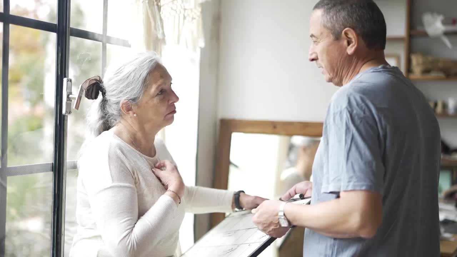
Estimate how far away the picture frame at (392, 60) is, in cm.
379.5
